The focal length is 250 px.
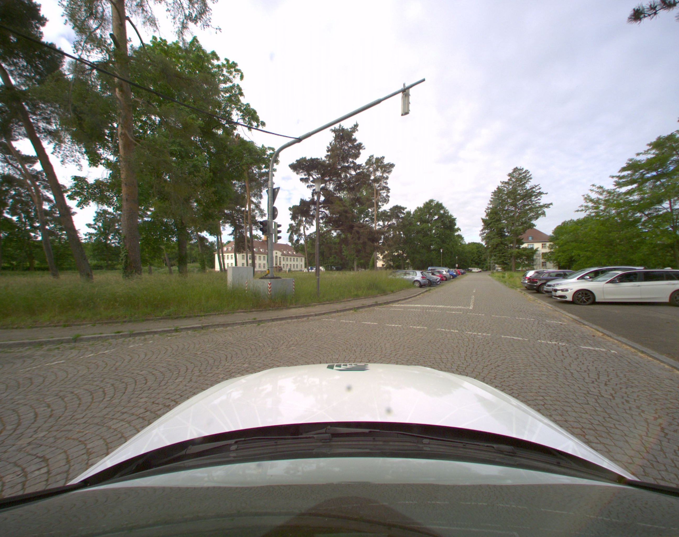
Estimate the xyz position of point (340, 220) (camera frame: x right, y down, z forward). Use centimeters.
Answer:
(-33, -477, 2625)

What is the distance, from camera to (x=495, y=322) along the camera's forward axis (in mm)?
7316

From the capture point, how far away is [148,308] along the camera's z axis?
8.00 metres

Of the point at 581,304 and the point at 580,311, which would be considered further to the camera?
the point at 581,304

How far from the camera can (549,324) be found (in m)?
7.17

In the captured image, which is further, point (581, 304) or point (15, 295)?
point (581, 304)

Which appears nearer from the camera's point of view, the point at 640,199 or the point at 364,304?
the point at 364,304

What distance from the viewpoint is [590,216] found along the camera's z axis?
61.4 ft

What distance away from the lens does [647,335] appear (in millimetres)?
5833

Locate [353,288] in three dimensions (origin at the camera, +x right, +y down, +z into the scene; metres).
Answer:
(0.47, 1.08, 13.10)

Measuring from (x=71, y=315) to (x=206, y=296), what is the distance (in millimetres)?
3428

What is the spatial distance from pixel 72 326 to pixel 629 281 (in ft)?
63.7

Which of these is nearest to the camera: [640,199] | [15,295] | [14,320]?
[14,320]

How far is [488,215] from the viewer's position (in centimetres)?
7589

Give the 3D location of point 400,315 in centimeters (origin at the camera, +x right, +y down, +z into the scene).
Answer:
(191, 160, 857)

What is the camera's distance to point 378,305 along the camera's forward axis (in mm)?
11438

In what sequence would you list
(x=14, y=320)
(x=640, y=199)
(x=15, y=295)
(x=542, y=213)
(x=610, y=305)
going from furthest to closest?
(x=542, y=213)
(x=640, y=199)
(x=610, y=305)
(x=15, y=295)
(x=14, y=320)

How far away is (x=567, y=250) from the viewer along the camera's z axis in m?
19.3

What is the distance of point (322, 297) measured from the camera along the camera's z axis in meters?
11.4

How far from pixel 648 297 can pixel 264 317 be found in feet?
47.8

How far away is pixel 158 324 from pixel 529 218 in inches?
3245

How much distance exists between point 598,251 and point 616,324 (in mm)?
14977

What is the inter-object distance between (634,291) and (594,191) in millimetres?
14157
